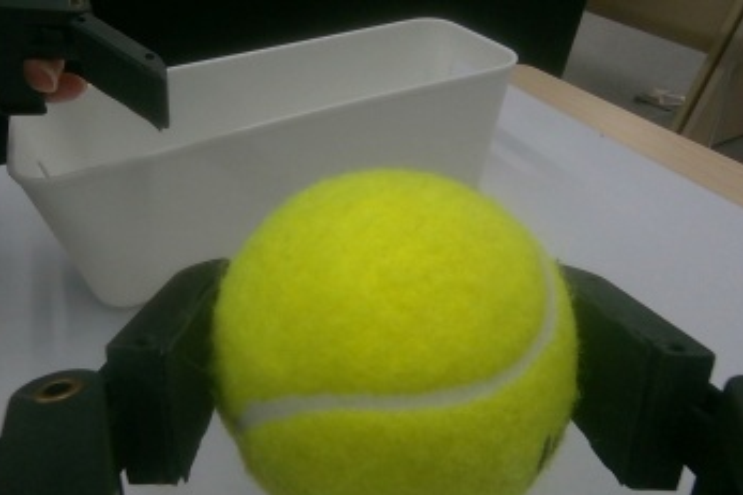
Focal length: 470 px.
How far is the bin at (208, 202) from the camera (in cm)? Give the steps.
Physical span ≈ 27.2 cm
Edge pixels: (46, 220), (514, 54)
Apparent span = √((514 − 46)² + (220 − 54)²) = 497 px
Depth = focal length × physical span ÷ apparent span = 470 × 27.2 ÷ 497 = 25.7 cm
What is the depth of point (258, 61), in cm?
29.4
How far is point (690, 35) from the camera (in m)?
1.40
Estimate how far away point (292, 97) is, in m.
0.32
